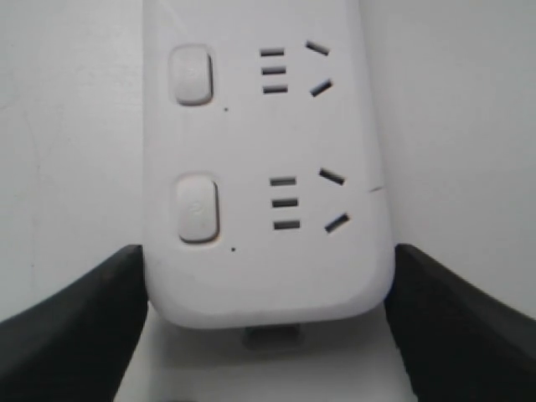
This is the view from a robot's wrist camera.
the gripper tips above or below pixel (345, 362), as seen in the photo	above
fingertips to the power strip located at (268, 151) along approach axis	13 mm
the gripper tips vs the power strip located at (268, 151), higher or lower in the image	lower
